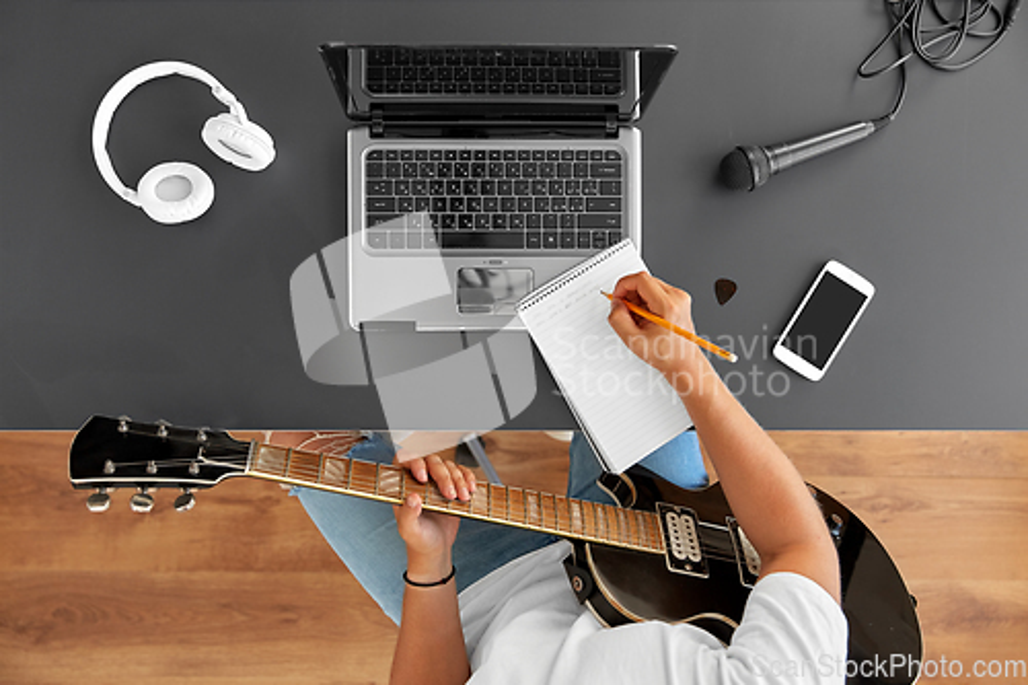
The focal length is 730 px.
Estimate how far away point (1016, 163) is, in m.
0.859
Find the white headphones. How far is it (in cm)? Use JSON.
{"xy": [181, 177], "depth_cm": 79.3}
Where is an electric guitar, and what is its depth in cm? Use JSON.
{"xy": [607, 539], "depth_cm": 81.6}
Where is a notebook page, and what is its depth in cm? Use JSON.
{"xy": [603, 361], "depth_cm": 81.5}
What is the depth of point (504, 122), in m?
0.817
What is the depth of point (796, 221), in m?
0.851
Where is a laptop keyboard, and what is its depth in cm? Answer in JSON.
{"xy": [494, 198], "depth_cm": 82.4}
